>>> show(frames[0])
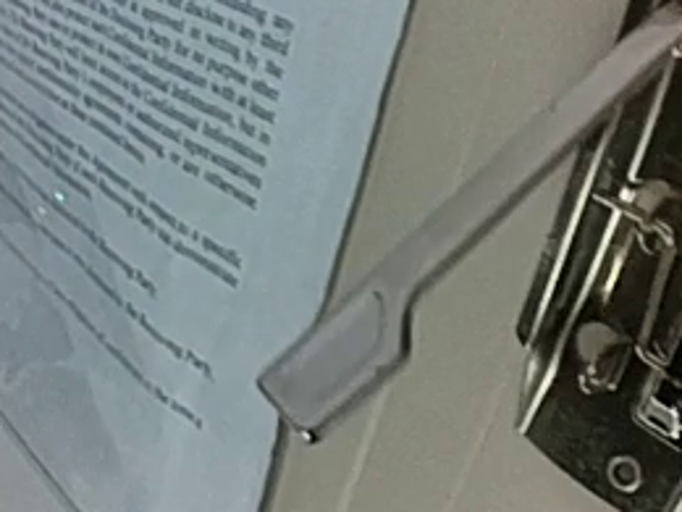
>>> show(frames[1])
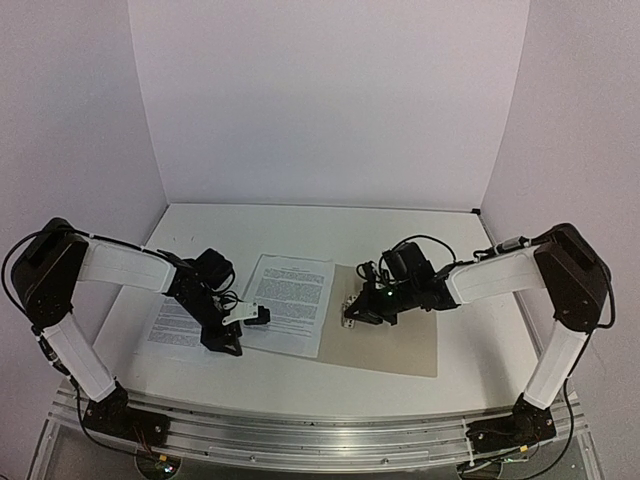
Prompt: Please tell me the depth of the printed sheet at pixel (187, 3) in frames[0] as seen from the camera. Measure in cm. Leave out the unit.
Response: 17.5

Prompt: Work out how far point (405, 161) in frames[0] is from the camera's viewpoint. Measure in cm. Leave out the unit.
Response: 14.5

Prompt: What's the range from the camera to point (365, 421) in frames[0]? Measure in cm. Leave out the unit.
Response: 15.8

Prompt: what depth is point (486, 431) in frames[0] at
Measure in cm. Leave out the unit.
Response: 14.1

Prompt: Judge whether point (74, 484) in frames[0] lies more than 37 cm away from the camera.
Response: No.

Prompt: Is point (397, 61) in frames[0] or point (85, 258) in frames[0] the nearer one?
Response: point (397, 61) in frames[0]

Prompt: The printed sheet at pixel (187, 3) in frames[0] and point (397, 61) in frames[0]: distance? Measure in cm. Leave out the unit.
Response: 5.5

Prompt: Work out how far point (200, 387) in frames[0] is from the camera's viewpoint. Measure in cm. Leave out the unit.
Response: 18.9

